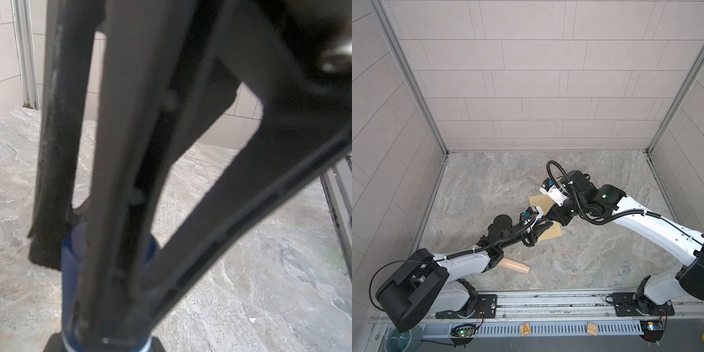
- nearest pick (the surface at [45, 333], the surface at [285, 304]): surface at [45, 333]
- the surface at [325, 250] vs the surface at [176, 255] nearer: surface at [176, 255]
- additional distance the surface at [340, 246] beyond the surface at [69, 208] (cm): 39.3
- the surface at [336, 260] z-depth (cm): 42.5
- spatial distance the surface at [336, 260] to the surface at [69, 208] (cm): 42.5
